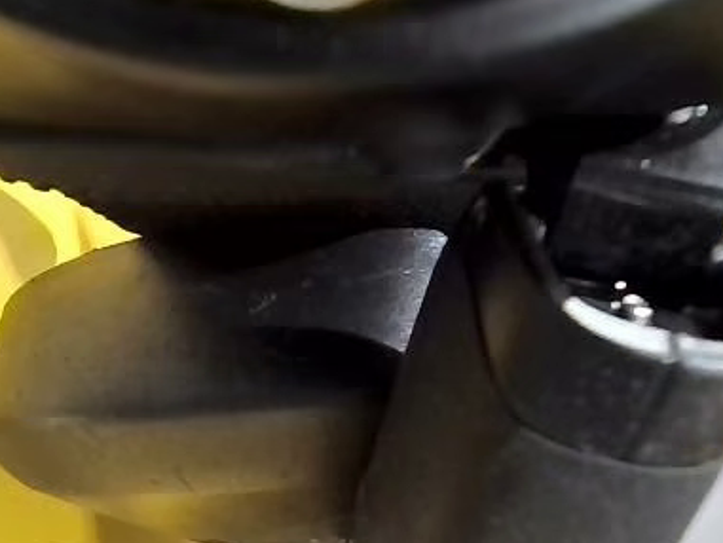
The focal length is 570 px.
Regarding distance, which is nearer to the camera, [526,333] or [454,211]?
[526,333]

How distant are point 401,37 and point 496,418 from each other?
1.32 inches

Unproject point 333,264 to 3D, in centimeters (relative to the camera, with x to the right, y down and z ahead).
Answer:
(-0.4, -0.1, 7.7)

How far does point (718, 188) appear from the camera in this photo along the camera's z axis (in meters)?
0.055

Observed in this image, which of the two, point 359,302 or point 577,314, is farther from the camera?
point 359,302

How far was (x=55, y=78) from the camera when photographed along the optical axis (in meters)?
0.050

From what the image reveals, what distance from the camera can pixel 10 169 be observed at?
0.202 ft

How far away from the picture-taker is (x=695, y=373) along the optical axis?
0.049 meters

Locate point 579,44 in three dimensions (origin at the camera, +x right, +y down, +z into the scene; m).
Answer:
(0.016, -0.016, 0.046)

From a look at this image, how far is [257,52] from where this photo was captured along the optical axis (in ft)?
0.153

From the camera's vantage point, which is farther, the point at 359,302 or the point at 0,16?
the point at 359,302

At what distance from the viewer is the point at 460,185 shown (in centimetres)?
6.5

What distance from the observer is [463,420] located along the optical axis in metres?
0.056

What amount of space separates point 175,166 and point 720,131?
0.051m

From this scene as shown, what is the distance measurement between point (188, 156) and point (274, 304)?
26 millimetres

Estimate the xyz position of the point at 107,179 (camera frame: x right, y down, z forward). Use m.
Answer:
(-0.027, -0.010, 0.061)

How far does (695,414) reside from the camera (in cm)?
5.0

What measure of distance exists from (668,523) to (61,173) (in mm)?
71

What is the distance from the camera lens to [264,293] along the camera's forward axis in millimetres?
79

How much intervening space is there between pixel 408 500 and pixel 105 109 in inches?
1.97
